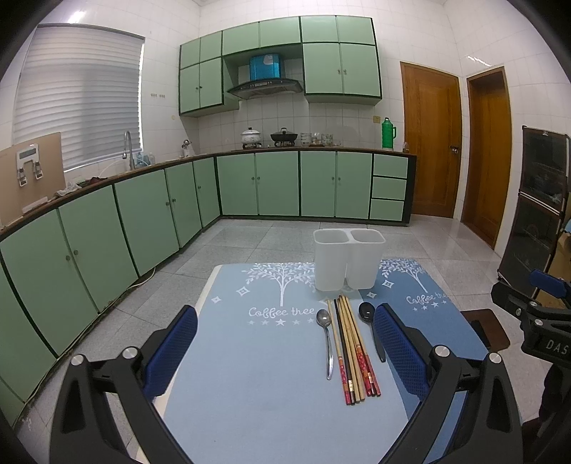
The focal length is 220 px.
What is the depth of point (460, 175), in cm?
212.4
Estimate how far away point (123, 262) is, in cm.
115.7
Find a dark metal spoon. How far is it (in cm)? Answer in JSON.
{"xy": [365, 308], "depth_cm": 39.5}
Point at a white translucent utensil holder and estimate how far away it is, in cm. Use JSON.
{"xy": [330, 248], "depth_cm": 42.5}
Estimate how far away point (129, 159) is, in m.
1.556
